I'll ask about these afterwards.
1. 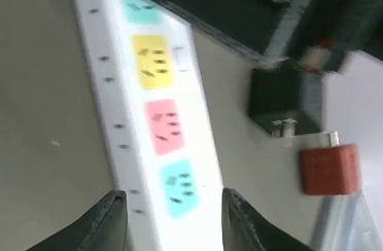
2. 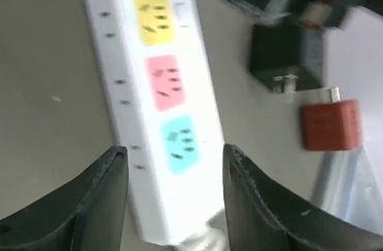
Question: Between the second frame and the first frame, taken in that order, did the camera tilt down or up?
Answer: up

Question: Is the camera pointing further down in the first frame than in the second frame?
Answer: no

